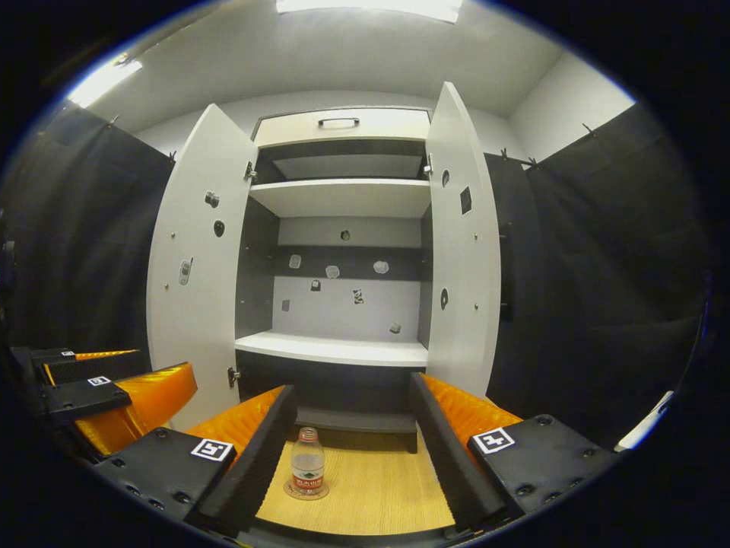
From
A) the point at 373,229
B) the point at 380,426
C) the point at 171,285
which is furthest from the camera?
the point at 373,229

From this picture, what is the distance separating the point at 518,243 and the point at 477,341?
0.94m

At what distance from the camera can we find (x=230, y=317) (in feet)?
1.61

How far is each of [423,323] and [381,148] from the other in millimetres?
615

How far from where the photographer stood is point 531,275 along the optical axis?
0.94 metres

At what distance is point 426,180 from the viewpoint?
2.113ft

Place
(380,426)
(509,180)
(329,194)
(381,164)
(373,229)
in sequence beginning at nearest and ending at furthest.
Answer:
(380,426) → (329,194) → (381,164) → (373,229) → (509,180)

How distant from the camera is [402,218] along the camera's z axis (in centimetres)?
87.2

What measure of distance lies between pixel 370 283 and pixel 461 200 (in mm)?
551

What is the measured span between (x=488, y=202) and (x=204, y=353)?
1.828ft

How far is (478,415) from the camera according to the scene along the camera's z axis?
0.08 m

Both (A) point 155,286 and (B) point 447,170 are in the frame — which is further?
(B) point 447,170

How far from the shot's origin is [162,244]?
10.41 inches

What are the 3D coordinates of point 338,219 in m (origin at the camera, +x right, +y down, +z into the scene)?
(-0.098, -0.231, 0.881)

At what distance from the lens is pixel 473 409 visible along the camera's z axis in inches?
3.50

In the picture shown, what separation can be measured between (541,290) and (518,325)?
0.22 m

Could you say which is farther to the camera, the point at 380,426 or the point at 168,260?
the point at 380,426

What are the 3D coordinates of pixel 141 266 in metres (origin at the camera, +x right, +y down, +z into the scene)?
(-0.929, -0.044, 0.692)

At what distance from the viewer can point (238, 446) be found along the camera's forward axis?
62 mm

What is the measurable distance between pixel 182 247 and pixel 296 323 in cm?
59.3

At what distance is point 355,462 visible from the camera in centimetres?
45.5

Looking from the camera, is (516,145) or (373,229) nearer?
(373,229)

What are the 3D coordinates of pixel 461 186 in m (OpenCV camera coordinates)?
(0.156, -0.156, 0.341)
